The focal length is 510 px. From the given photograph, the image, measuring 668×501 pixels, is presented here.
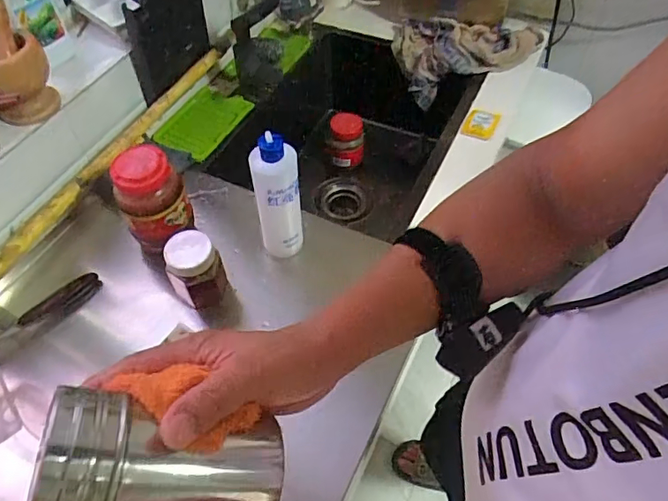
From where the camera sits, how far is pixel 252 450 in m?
0.311

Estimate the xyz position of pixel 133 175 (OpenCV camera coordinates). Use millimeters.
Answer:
(-266, -99, 665)

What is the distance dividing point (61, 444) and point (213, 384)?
0.272ft

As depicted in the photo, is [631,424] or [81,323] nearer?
[631,424]

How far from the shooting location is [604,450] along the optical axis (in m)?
0.287

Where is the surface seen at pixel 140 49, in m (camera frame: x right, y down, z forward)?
(-0.327, -0.340, 0.849)

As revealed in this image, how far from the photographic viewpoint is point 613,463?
0.921ft

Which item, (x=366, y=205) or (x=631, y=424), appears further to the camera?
(x=366, y=205)

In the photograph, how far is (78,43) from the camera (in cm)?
82.2

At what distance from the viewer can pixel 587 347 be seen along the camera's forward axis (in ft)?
0.991

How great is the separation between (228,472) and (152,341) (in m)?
0.864

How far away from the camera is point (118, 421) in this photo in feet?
0.913

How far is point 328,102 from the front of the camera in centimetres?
112.4

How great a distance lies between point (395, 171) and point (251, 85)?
1.279ft

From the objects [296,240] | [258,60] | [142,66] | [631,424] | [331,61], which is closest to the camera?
[631,424]

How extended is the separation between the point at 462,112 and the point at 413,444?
33.16 inches

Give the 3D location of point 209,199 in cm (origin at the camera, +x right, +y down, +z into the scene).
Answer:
(-21.4, -8.7, 86.5)

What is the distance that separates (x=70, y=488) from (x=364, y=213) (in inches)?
38.16

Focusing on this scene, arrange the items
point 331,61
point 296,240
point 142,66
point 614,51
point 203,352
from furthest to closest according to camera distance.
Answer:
point 614,51 > point 331,61 > point 142,66 > point 296,240 > point 203,352

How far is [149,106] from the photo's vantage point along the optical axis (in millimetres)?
905

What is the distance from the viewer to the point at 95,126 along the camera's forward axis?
2.961 feet

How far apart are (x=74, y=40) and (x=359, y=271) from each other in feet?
1.961

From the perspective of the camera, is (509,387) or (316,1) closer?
(509,387)
